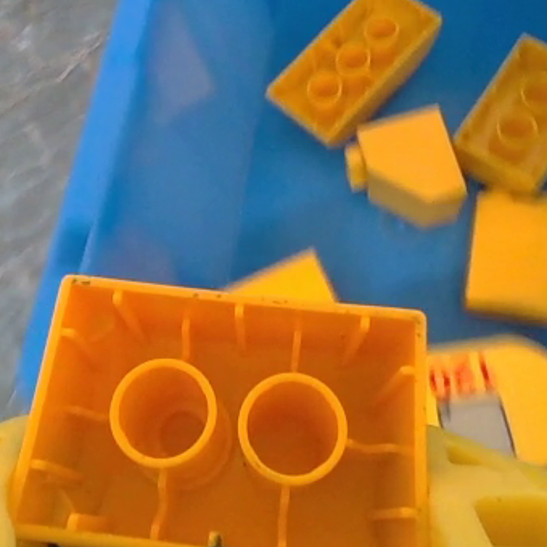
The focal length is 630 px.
Suppose two grippers wait at opposite side edges of the image. Which one, right or left, has the shorter reach to the small orange plastic rectangular brick at <523, 121>? Right.
To shift a zoomed-in viewing window from the orange lego at <362, 57> over to the small orange plastic rectangular brick at <523, 121>, would the window move right or left? Right.
In a 1x2 grid whose cells are indexed by increasing x, which cell contains the orange lego at <362, 57>, column 0 or column 1? Column 1.
